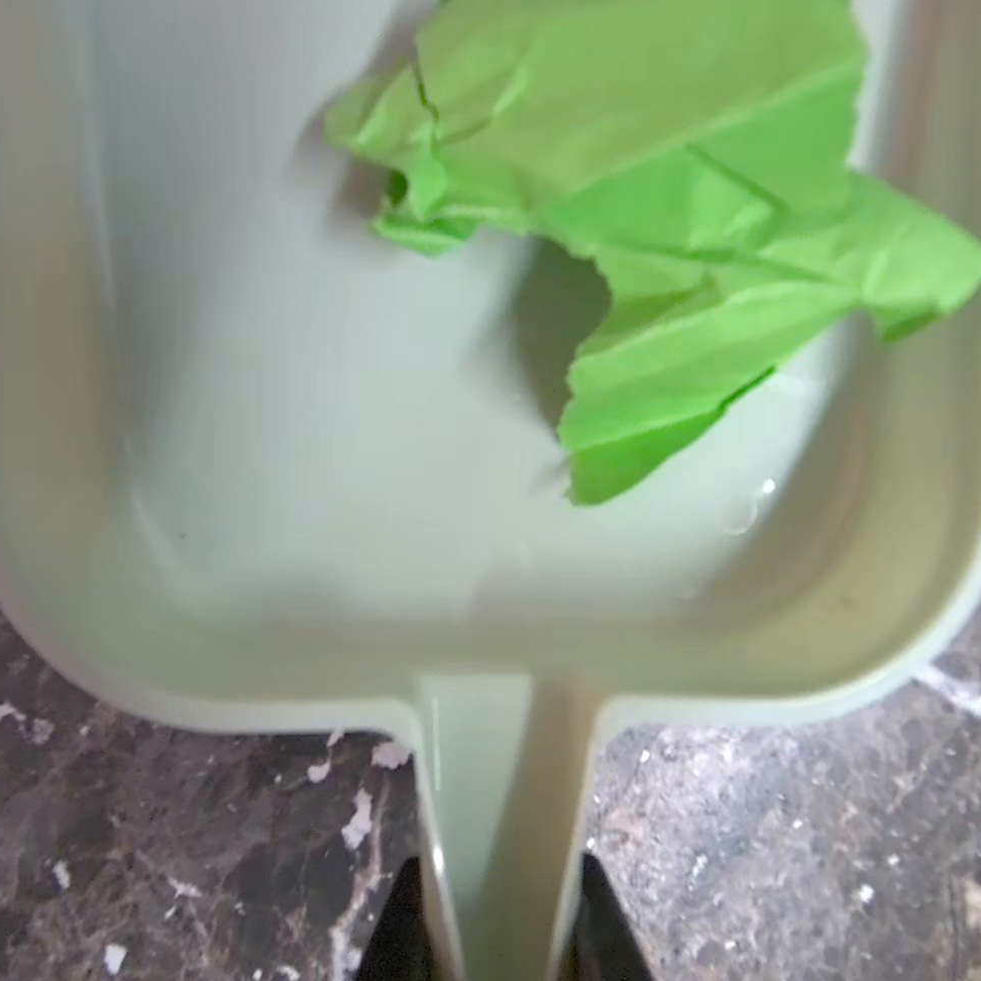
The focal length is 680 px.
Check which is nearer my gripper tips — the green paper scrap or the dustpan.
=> That's the dustpan.
